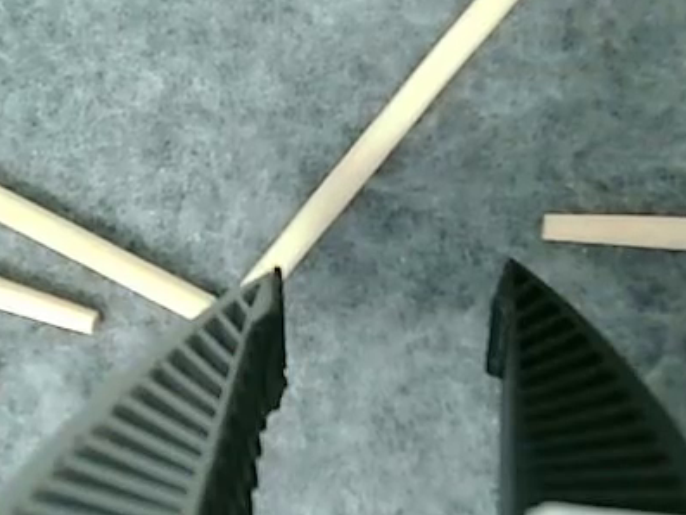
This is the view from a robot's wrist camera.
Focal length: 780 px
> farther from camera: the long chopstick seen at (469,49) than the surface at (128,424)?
Yes
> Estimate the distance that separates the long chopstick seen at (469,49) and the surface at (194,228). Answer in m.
Around 0.059 meters
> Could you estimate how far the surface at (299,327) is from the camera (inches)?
Around 5.7 inches
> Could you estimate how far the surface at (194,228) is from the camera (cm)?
Around 14.4 centimeters
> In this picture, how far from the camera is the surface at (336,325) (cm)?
Around 14.3 centimeters
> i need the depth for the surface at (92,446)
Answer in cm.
Around 9.1 centimeters
